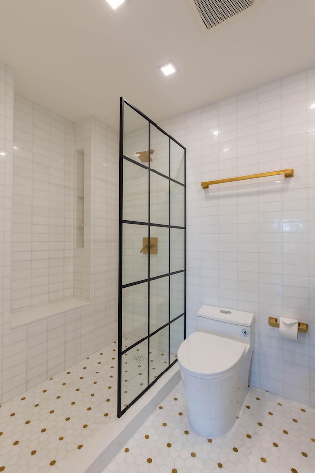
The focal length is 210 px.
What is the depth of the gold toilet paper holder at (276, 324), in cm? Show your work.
Edge pixels: (268, 321), (308, 329)
Actual size ≈ 30.8 cm
Size in the image = sqrt((308 - 268)^2 + (329 - 321)^2) = 41 px
Distance from the camera = focal length * actual size / size in the image = 210 * 30.8 / 41 = 157.8 cm
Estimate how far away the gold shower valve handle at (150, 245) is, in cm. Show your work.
Edge pixels: (140, 250), (157, 250)
Actual size ≈ 14.1 cm
Size in the image = 157 - 140 = 17 px
Distance from the camera = focal length * actual size / size in the image = 210 * 14.1 / 17 = 174.2 cm
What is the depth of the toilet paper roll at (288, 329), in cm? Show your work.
Edge pixels: (288, 318), (288, 339)
Actual size ≈ 16.1 cm
Size in the image = 339 - 318 = 21 px
Distance from the camera = focal length * actual size / size in the image = 210 * 16.1 / 21 = 161.0 cm
